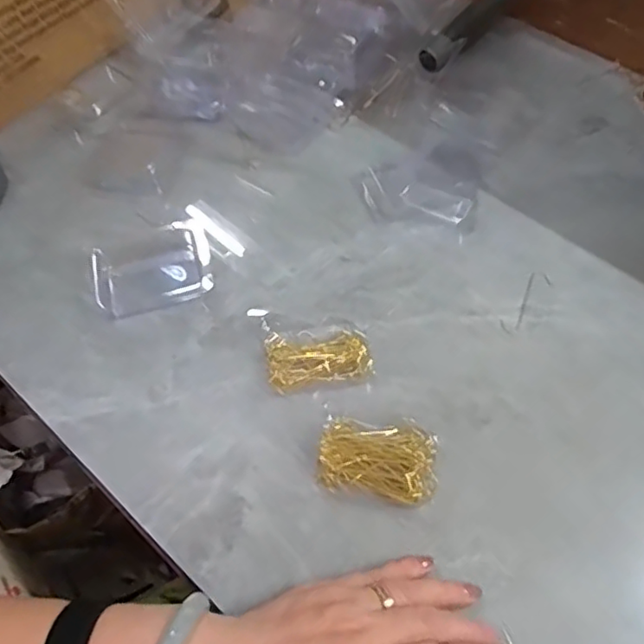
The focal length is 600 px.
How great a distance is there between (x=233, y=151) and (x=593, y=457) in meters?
0.391

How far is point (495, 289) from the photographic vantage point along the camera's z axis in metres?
0.468

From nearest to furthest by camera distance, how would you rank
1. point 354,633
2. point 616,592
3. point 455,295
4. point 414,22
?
point 354,633 < point 616,592 < point 455,295 < point 414,22

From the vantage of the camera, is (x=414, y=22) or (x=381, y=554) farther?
(x=414, y=22)

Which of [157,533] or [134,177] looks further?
[134,177]

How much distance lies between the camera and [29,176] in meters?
0.552

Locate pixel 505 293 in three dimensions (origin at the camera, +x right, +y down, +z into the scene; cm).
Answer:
(14.1, -2.2, 46.5)

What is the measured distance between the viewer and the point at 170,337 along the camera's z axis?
0.452 metres

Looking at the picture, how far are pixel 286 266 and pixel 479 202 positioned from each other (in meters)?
0.171

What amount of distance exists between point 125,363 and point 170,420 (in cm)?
5.9

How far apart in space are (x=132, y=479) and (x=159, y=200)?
24.3 cm

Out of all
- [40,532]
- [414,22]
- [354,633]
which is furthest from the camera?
[40,532]

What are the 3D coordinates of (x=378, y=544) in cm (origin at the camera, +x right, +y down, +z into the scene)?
(3.5, 13.6, 36.9)

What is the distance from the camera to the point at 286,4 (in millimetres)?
584

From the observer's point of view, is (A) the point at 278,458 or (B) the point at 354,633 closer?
(B) the point at 354,633

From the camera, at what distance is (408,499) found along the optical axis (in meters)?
0.372

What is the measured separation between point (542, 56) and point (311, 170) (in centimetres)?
27.4

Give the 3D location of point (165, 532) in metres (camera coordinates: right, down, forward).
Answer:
(-0.098, 0.132, 0.380)

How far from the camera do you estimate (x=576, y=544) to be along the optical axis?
371 mm

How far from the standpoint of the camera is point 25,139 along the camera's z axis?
22.81 inches

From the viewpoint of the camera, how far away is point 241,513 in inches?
15.01

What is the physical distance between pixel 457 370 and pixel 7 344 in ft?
1.101

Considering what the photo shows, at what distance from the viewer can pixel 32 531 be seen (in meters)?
0.664
